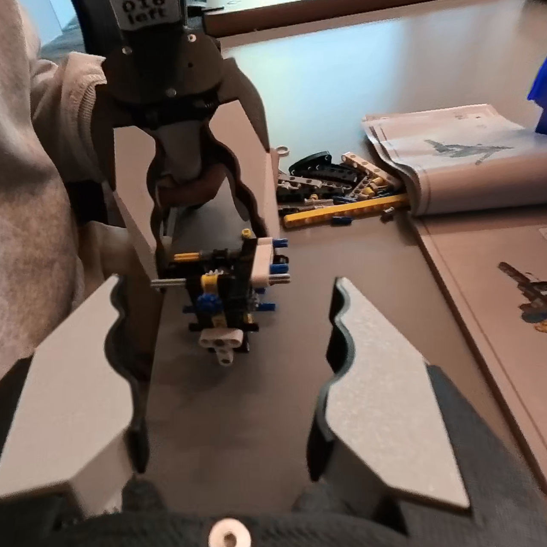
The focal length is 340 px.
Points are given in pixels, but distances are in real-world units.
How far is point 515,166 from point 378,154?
0.110 m

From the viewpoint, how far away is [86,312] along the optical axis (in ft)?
0.320

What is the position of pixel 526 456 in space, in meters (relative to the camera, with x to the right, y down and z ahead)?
(0.116, 0.086, 0.170)

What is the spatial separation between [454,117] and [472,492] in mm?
416

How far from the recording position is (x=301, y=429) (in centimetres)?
17.9

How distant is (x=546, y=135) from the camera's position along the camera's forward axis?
1.114 feet

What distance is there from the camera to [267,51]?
61.1 centimetres

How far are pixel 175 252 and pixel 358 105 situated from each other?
0.297 m

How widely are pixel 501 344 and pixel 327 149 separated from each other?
248 mm

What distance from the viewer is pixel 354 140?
38.6 cm

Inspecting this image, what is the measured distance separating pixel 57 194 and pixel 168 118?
0.141m

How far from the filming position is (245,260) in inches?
6.95

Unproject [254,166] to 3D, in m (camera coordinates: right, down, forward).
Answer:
(-0.013, -0.061, 0.206)

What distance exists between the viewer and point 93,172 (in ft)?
1.126

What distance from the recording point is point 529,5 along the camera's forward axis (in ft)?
2.083

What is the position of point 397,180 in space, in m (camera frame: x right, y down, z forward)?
(0.101, -0.077, 0.318)

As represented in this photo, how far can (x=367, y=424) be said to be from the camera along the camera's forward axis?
2.83 inches
